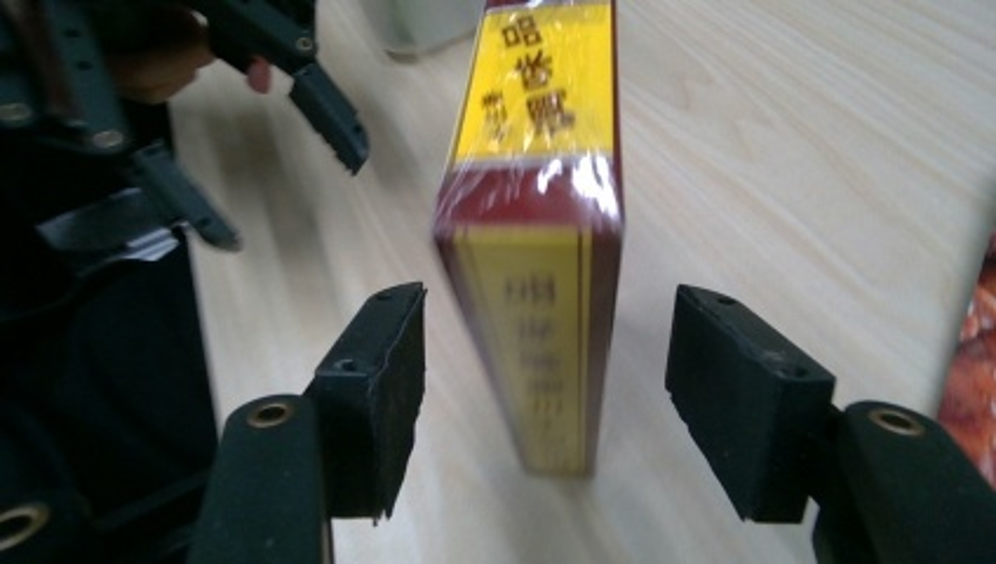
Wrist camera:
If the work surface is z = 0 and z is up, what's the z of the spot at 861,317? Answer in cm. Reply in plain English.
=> It's 0.0 centimetres up.
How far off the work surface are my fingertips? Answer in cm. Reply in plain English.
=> The drop is 6.9 centimetres.
